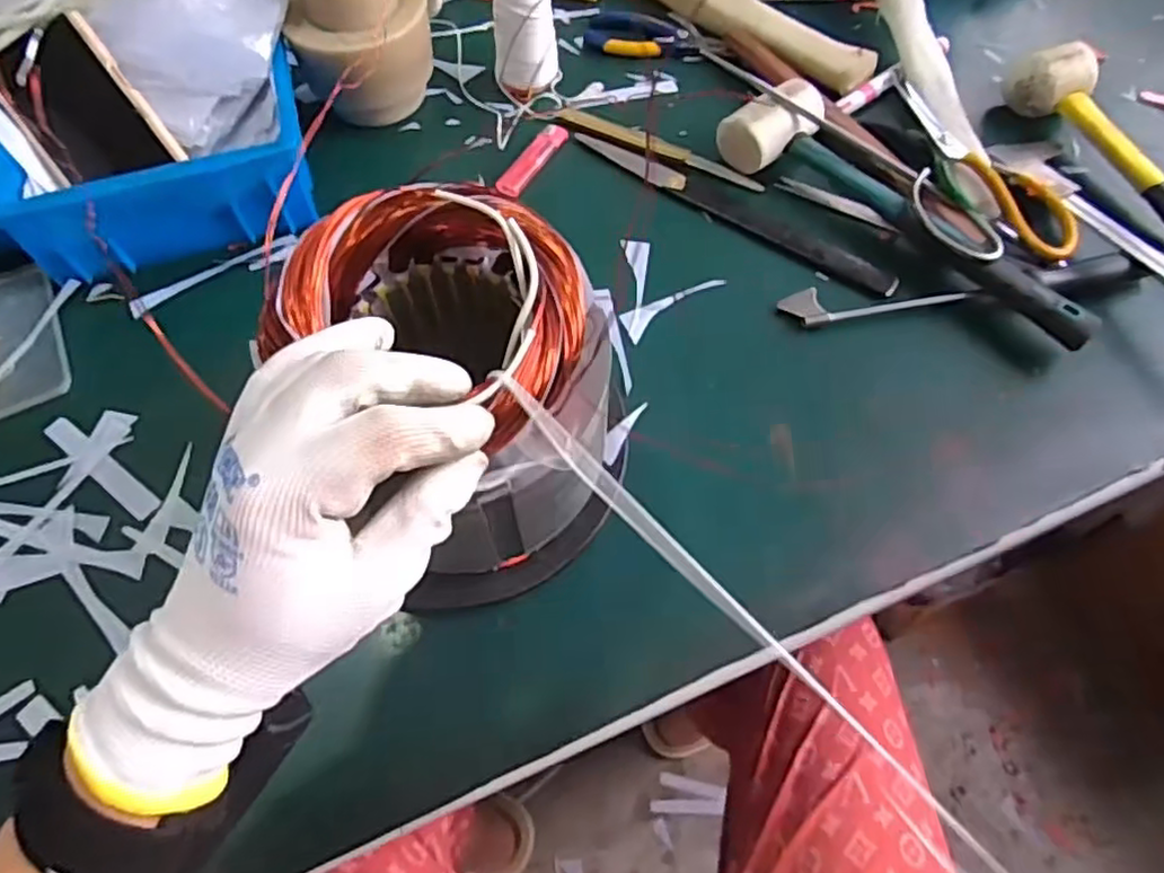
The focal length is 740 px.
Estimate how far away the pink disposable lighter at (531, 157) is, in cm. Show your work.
Opposite edges: (562, 127), (502, 195)
Physical span ~ 7.2 cm
Apparent span = sqrt((562 - 502)**2 + (195 - 127)**2) = 91 px
Distance from the camera = focal length * physical span / apparent span = 740 * 7.2 / 91 = 58.5 cm
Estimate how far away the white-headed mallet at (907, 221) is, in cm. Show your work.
Opposite edges: (728, 66), (1076, 349)
Physical span ~ 32.1 cm
Apparent span = sqrt((1076 - 728)**2 + (349 - 66)**2) = 449 px
Distance from the camera = focal length * physical span / apparent span = 740 * 32.1 / 449 = 52.9 cm
